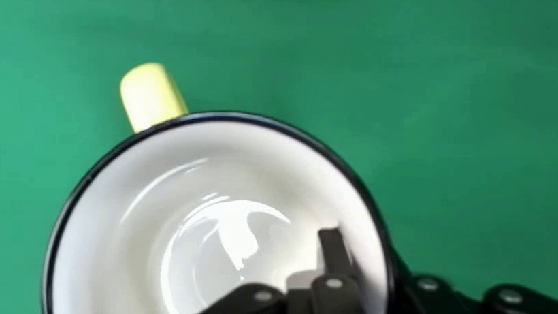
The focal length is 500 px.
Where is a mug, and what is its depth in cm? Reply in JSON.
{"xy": [200, 206], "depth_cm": 17.6}
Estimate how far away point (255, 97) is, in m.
0.255
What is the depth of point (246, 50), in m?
0.247
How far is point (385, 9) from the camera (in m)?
0.245
